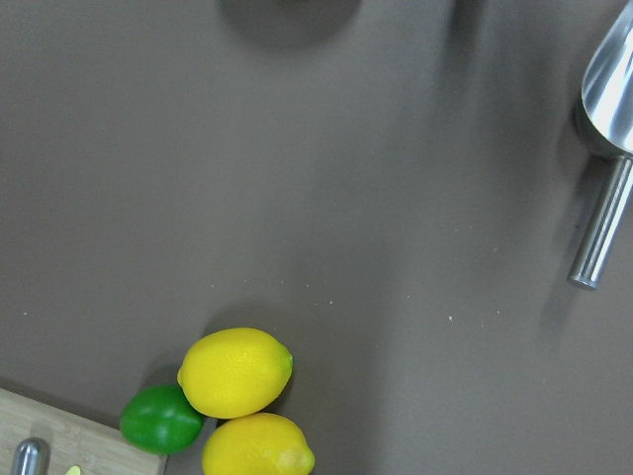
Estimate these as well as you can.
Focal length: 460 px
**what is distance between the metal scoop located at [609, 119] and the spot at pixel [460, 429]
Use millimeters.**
approximately 262 millimetres

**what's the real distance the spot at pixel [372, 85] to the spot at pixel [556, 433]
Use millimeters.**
approximately 316 millimetres

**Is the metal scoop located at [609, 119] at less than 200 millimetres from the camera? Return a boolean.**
false

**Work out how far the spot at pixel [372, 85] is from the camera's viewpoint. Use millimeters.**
approximately 392 millimetres

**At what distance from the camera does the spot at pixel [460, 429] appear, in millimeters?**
approximately 365 millimetres

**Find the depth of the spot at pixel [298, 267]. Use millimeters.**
approximately 394 millimetres

